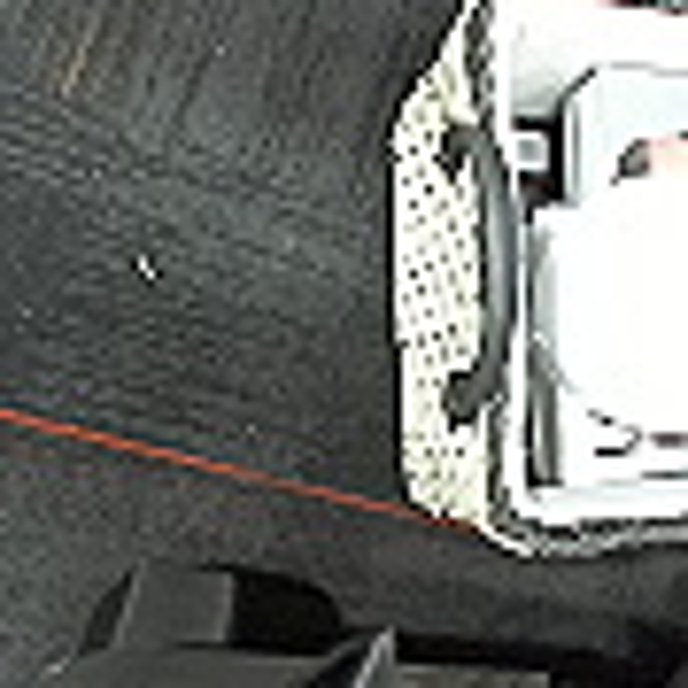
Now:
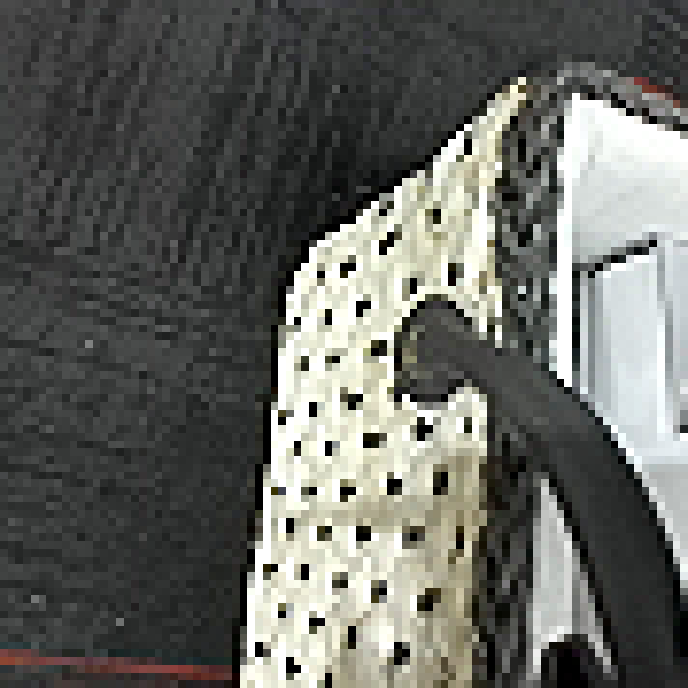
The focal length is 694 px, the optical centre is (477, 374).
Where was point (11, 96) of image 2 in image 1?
[243, 72]
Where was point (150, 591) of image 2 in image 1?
[329, 434]
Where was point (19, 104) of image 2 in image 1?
[248, 78]
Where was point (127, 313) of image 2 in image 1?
[314, 226]
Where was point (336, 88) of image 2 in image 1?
hidden
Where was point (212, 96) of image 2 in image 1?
[375, 70]
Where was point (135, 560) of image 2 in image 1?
[319, 409]
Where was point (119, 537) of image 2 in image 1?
[306, 391]
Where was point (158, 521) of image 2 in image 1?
[335, 382]
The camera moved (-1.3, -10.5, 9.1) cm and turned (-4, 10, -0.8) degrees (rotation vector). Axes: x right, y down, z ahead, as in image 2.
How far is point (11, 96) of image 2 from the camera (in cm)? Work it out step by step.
Match in image 1: (243, 72)
Lens distortion: small
With the camera's turn undone = (243, 72) rotated by (4, -10, 0.8) degrees = (92, -20)
Shift in y = -20 - 96 = -116 px
Pixels from centre = -20 - 374 = -394 px
Depth = (focal length * move down - pixels from centre * move ahead) / shift = (694 * (-10.5) - (-394) * 9.1) / (-116) = (-7287 - (-3585.4)) / (-116) = -3701.6 / (-116) = 31.9 cm
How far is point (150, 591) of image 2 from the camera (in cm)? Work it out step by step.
Match in image 1: (329, 434)
Lens distortion: small
With the camera's turn undone = (329, 434) rotated by (4, -10, 0.8) degrees = (196, 384)
Shift in y = 384 - 591 = -207 px
Pixels from centre = 384 - 374 = 10 px
Depth = (focal length * move down - pixels from centre * move ahead) / shift = (694 * (-10.5) - 10 * 9.1) / (-207) = (-7287 - 91) / (-207) = -7378 / (-207) = 35.6 cm
